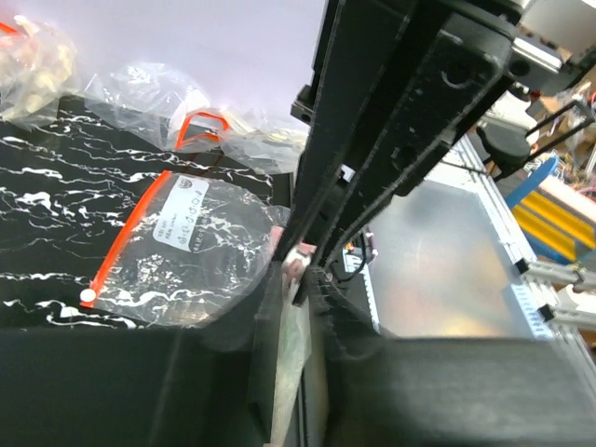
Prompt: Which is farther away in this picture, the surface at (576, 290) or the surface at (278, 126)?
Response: The more distant is the surface at (576, 290).

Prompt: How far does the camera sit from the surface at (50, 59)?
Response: Around 24.2 inches.

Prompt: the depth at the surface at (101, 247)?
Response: Depth: 19.5 inches.

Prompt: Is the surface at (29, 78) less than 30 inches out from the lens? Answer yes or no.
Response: yes

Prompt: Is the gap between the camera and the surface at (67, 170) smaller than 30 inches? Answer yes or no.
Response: yes

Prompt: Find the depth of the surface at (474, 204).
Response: Maybe 35.2 inches.

